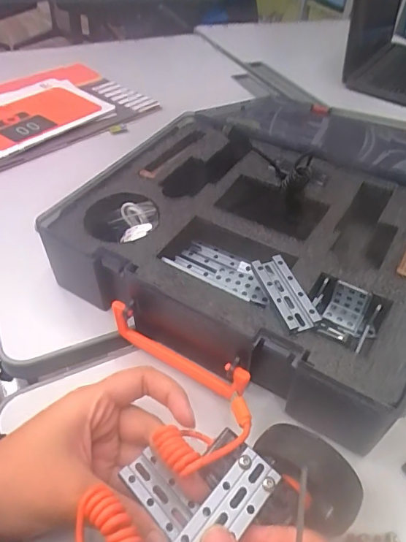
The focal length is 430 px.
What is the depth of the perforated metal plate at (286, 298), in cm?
30.3
